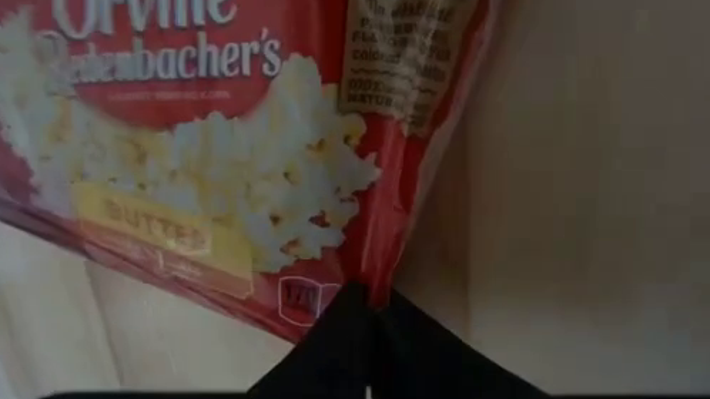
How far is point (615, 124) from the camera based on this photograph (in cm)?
8.8

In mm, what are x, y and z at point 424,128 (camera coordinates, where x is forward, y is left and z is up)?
(90, -13, 13)

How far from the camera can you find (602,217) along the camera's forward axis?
0.307ft

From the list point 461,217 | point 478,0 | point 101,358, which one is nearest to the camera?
point 478,0

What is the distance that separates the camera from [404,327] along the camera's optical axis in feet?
0.258

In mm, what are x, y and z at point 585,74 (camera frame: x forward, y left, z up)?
(88, -42, 23)

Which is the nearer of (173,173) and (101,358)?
(173,173)

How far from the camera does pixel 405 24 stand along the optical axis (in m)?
0.084

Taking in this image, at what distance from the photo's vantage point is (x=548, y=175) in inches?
3.73

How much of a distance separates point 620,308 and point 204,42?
10.4 cm

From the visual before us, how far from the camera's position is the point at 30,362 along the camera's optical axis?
0.641 ft

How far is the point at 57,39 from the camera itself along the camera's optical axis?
11.5cm

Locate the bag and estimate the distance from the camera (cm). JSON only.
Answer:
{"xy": [197, 150], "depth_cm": 10.7}

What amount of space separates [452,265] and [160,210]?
0.075m

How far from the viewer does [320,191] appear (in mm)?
98

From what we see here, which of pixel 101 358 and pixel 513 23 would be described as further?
pixel 101 358

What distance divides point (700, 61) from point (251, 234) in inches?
3.61

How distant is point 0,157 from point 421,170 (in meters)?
0.133
